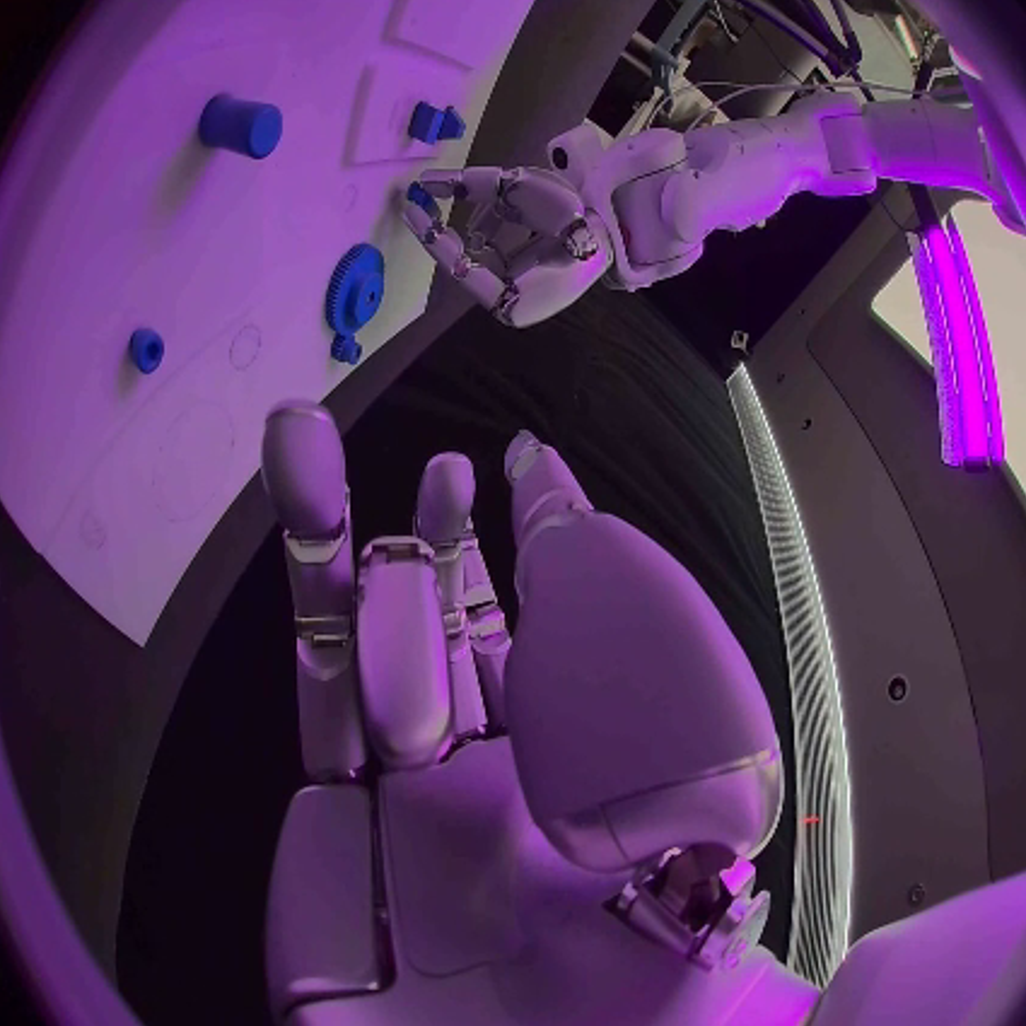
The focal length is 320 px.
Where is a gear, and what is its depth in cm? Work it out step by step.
Pixel: (353, 281)
Edge pixels: (340, 336), (371, 244)
Span in pixels = √((371 - 340)² + (336 - 244)²) = 97 px
Physical span ≈ 6.1 cm
Distance from the camera = focal length × physical span / span in pixels = 320 × 6.1 / 97 = 20.1 cm
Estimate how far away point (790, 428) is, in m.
1.678
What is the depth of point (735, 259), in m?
1.845
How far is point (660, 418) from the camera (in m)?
1.378
